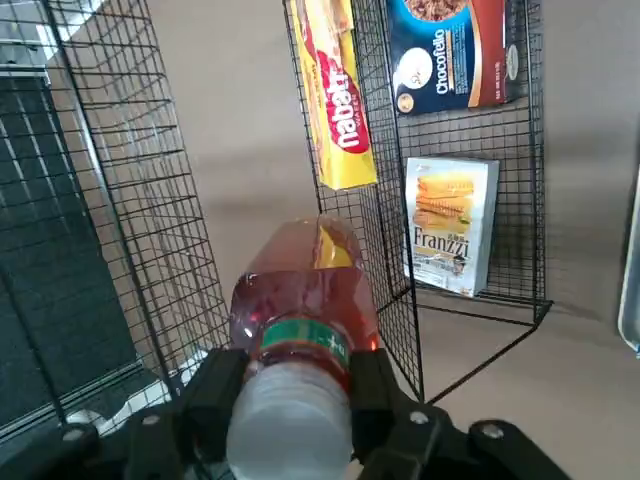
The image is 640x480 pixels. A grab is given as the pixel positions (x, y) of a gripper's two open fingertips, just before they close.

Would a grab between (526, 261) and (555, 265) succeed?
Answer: Yes

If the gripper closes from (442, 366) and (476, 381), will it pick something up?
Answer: Yes

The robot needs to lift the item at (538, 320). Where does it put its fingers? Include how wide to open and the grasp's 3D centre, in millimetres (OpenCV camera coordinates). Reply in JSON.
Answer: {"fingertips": [[527, 268], [556, 277]], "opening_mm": 30, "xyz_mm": [237, 32, 418]}

